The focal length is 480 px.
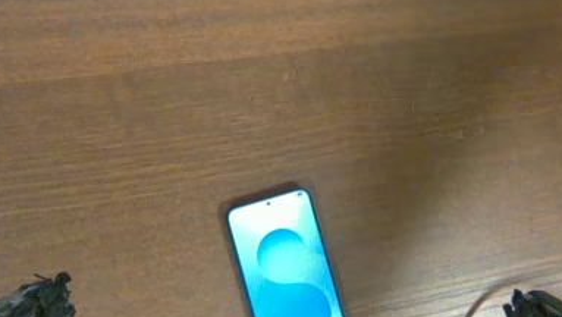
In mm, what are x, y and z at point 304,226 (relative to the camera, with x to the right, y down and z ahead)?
(21, 58, 413)

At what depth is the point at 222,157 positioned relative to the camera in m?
0.41

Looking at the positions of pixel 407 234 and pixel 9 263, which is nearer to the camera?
pixel 9 263

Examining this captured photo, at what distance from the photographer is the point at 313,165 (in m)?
0.43

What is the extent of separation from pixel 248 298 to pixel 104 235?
12.7 centimetres

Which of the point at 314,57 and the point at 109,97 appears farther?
the point at 314,57

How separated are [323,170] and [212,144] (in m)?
0.10

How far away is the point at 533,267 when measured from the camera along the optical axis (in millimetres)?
473

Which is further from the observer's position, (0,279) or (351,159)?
(351,159)

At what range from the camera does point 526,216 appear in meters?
0.48

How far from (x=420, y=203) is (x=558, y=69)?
23.0 centimetres

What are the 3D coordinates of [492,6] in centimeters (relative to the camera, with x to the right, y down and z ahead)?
(22.7, -16.3, 49.6)

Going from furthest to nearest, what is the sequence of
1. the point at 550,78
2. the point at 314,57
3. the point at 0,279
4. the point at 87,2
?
the point at 550,78 → the point at 314,57 → the point at 87,2 → the point at 0,279

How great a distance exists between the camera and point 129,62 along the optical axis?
0.40m

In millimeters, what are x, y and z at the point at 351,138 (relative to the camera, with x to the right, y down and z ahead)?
(66, -19, 441)

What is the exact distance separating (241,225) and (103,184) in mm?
115

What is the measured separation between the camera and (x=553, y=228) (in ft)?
1.59

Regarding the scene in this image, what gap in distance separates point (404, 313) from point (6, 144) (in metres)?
0.36

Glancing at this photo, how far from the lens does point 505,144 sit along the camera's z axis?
1.578 feet

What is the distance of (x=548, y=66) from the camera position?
1.658 feet

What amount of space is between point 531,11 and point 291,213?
1.160 ft

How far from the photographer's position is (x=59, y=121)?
1.260 ft

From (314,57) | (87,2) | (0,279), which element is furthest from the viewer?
(314,57)
